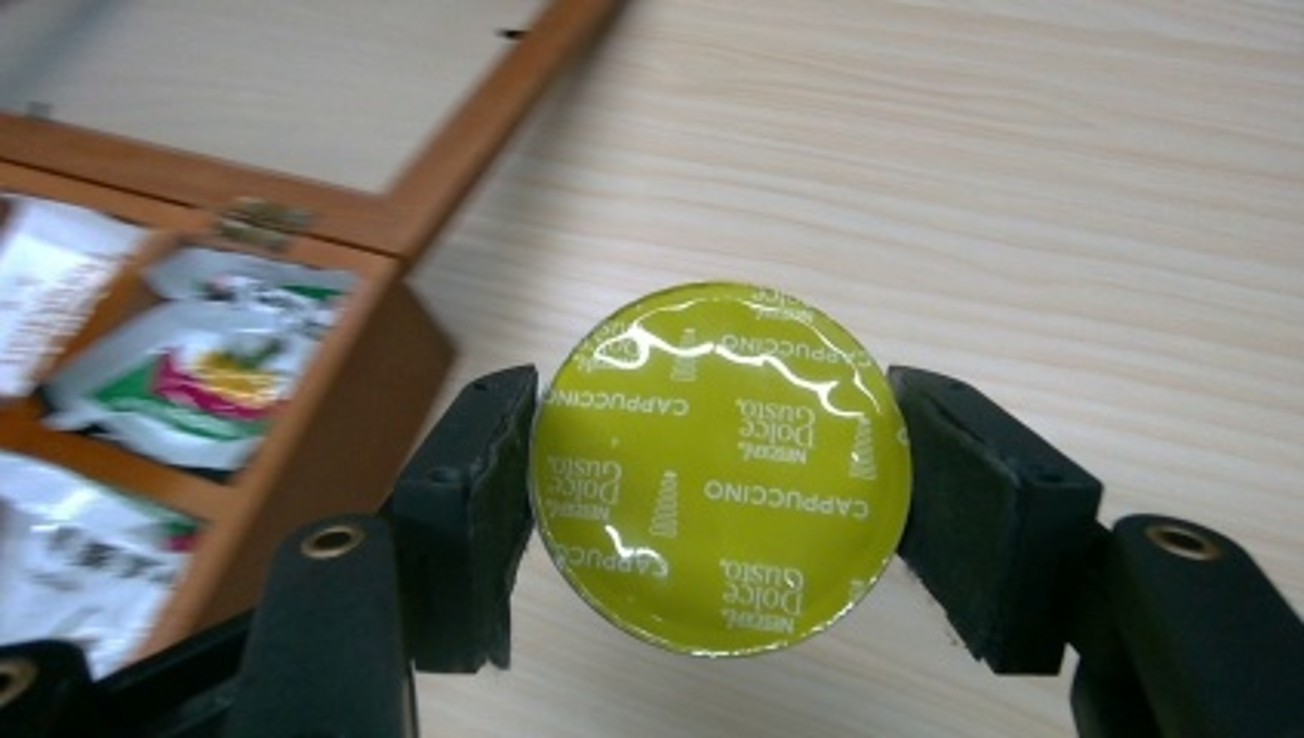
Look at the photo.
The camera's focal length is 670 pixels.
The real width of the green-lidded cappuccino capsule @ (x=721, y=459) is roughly 49 millimeters.
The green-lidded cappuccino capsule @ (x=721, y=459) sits 86 millimeters from the camera.
